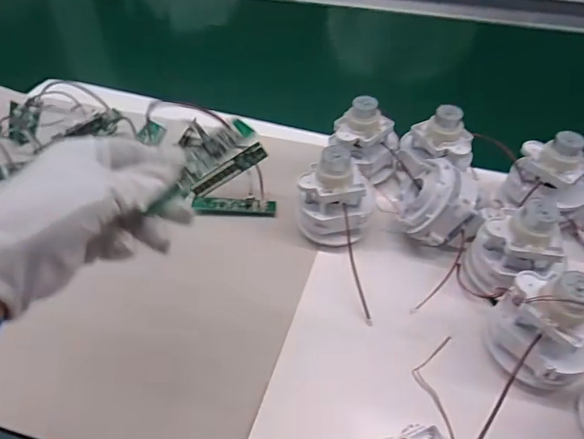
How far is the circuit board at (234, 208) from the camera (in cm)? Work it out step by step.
Opposite edges: (192, 205), (276, 207)
Real span ≈ 8.1 cm
Span in the image = √((276 − 192)² + (207 − 205)²) = 84 px
Focal length ≈ 450 px
Depth = focal length × real span ÷ span in the image = 450 × 8.1 ÷ 84 = 43.4 cm
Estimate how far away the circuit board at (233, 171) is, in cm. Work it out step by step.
Opposite edges: (193, 193), (264, 148)
Real span ≈ 8.1 cm
Span in the image = √((264 − 193)² + (193 − 148)²) = 84 px
Depth = focal length × real span ÷ span in the image = 450 × 8.1 ÷ 84 = 43.4 cm
